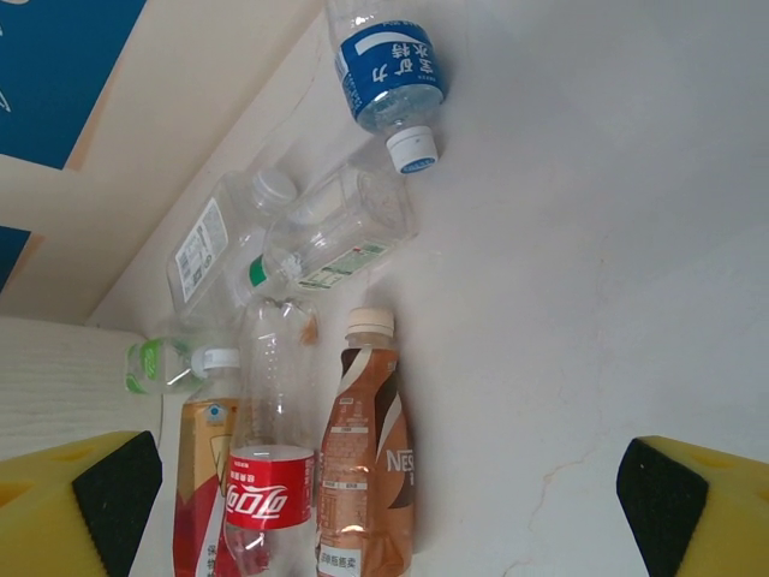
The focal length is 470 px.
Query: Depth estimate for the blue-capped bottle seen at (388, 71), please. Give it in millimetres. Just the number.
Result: 293
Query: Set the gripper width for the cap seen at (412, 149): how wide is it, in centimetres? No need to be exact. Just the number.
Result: 3
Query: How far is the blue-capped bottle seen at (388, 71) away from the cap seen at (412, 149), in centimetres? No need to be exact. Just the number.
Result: 5
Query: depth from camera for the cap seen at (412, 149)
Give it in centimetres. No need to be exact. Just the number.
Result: 31
